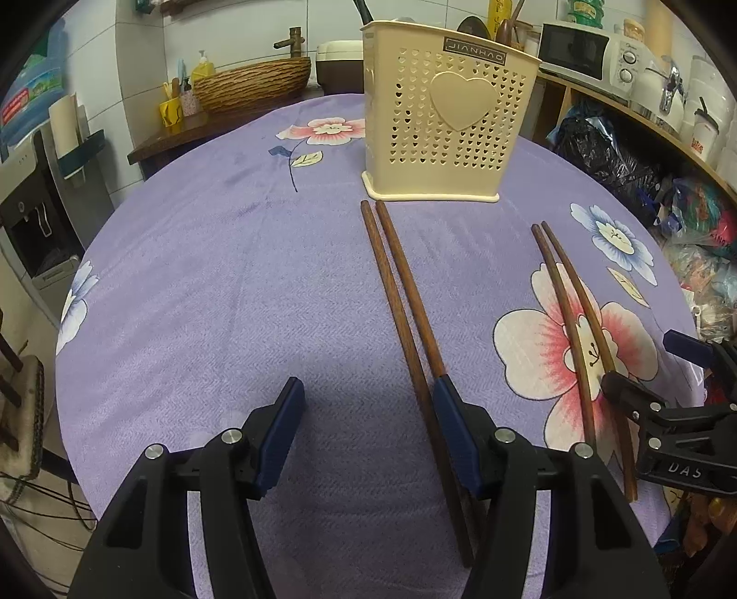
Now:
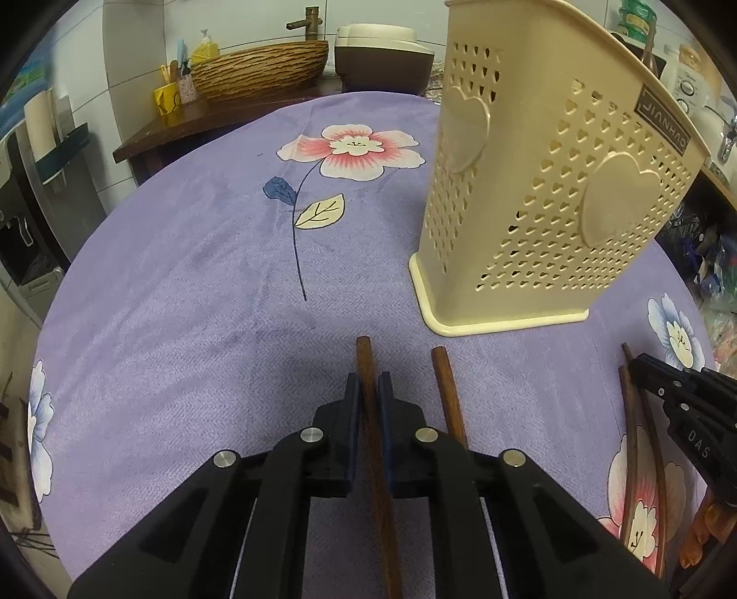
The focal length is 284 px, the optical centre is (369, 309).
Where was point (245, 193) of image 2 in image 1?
[256, 155]
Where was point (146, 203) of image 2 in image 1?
[179, 169]
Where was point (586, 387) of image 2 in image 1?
[495, 230]
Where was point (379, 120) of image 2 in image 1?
[350, 113]
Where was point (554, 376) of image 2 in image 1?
[464, 221]
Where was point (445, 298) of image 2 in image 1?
[376, 175]
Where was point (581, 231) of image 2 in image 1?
[443, 120]
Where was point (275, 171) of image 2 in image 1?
[276, 143]
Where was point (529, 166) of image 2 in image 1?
[391, 88]
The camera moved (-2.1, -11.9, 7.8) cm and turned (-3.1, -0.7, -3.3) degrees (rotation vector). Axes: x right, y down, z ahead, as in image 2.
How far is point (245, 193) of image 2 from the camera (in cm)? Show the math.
Same point in image 1: (256, 155)
Lens distortion: too large to triangulate
Depth by eye ≈ 21.3 cm
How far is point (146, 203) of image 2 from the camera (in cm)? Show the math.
Same point in image 1: (179, 169)
Lens distortion: too large to triangulate
Depth by eye ≈ 21.0 cm
